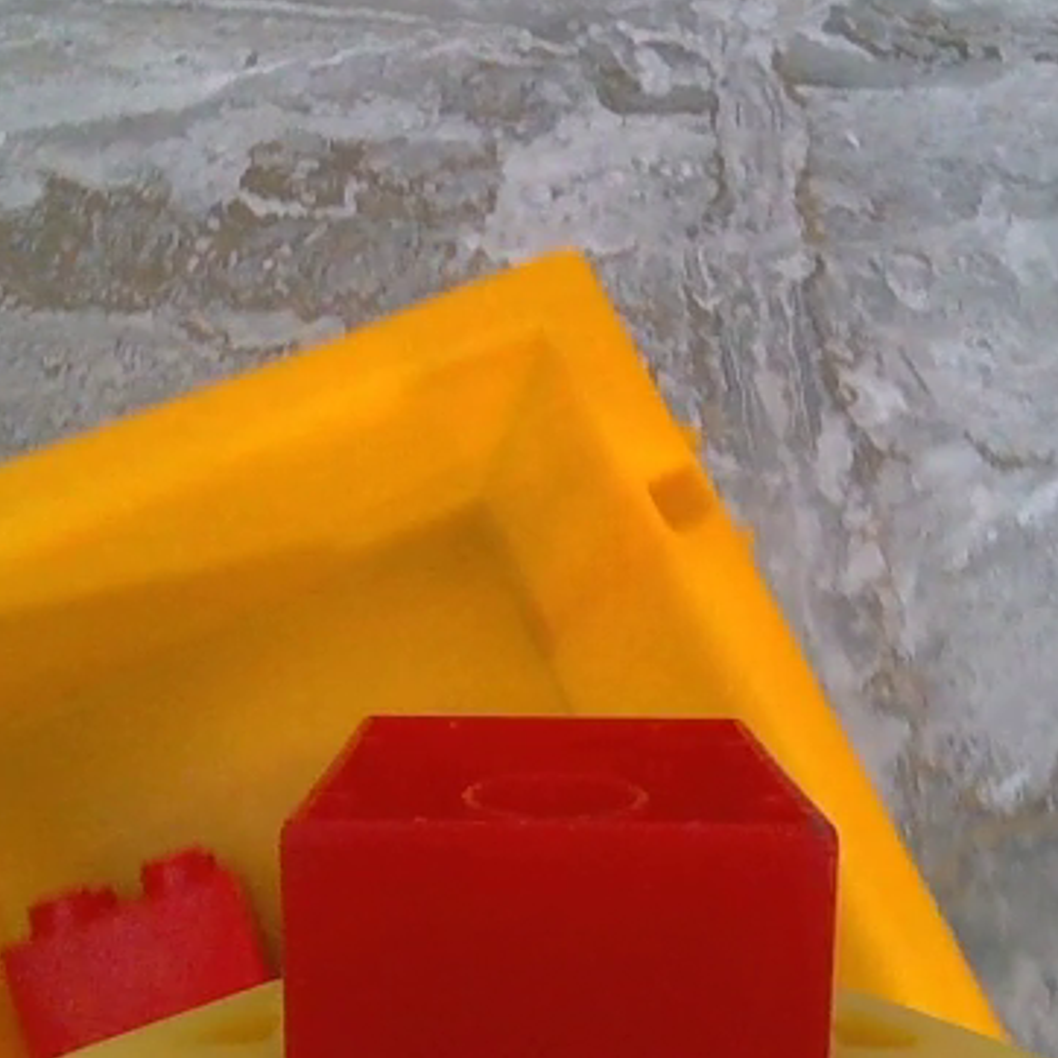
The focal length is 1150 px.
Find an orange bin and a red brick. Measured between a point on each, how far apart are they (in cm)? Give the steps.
Orange bin: at (173, 615), depth ~ 16.9 cm
Red brick: at (556, 1024), depth ~ 5.2 cm
Offset across the image ~ 5.7 cm
Depth offset = 16.9 - 5.2 = 11.7 cm
Straight-line distance = sqrt(offset across the image**2 + depth offset**2) = sqrt(5.7**2 + 11.7**2) = 13.0 cm
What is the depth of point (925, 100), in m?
0.247
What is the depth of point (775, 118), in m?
0.240
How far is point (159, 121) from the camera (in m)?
0.219
